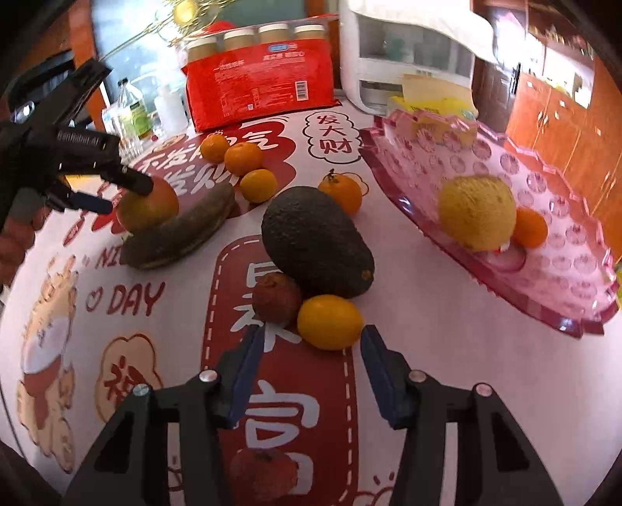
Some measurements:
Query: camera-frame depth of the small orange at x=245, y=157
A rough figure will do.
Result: The estimated depth of the small orange at x=245, y=157 from the camera is 24 cm.
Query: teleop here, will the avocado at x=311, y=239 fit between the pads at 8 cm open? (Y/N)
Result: Y
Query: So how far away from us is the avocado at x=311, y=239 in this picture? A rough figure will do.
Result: Relative to the camera, the avocado at x=311, y=239 sits at a depth of 13 cm.
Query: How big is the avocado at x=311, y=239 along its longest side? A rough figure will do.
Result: Along its longest axis, the avocado at x=311, y=239 measures 8 cm.
